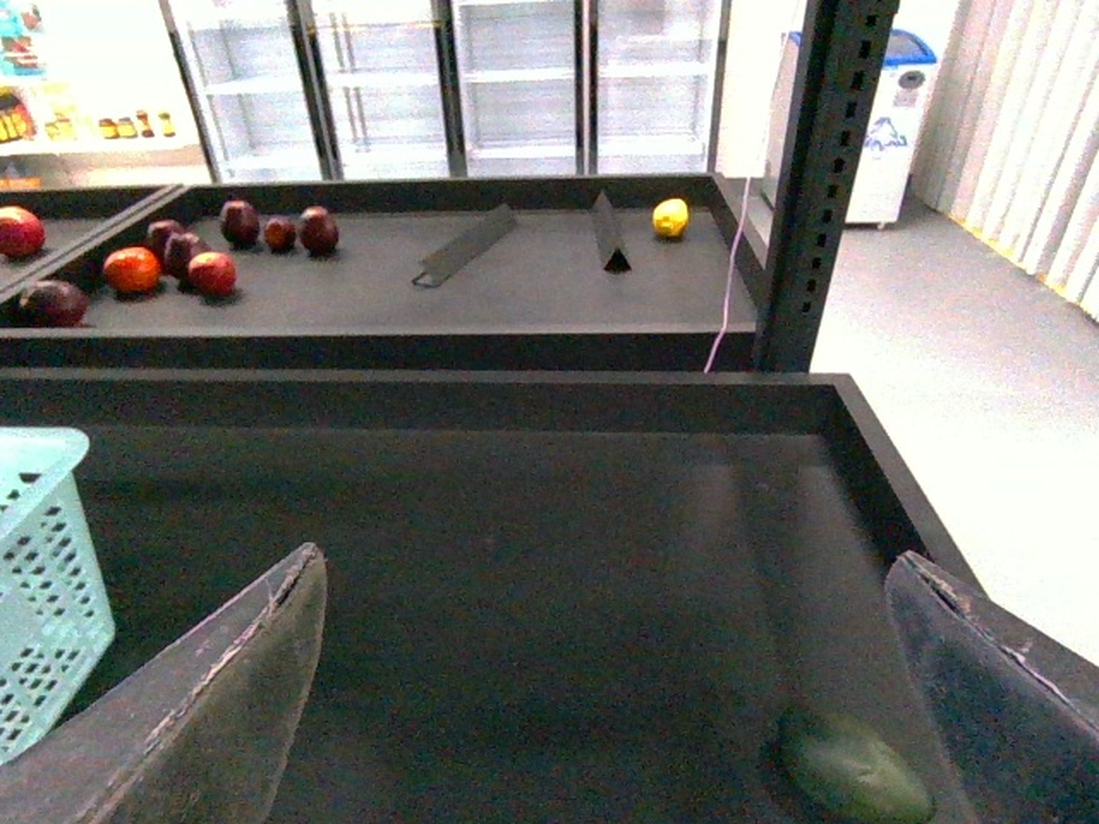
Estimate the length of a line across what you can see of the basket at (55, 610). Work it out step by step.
True span ≈ 21.0 cm
Opposite edges: (57, 430), (57, 716)
Apparent span = 716 − 430 = 286 px
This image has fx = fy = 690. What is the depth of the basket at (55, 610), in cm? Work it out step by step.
Depth = focal length × true span ÷ apparent span = 690 × 21.0 ÷ 286 = 50.7 cm
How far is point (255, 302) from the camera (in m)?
1.136
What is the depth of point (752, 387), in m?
0.777
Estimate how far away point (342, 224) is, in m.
1.485
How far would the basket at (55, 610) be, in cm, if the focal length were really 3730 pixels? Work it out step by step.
Depth = focal length × true span ÷ apparent span = 3730 × 21.0 ÷ 286 = 273.9 cm
